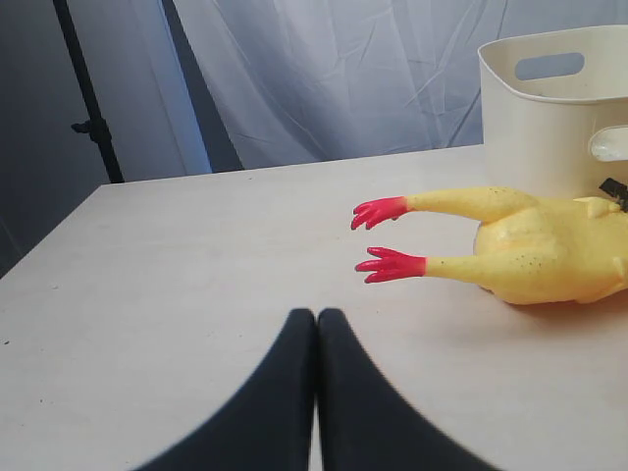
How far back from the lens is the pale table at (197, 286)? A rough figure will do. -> By my estimate, the pale table at (197, 286) is 0.48 metres from the camera.
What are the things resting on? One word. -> Table
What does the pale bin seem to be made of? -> It seems to be made of plastic.
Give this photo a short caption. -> Rubber chicken beside a cream bin
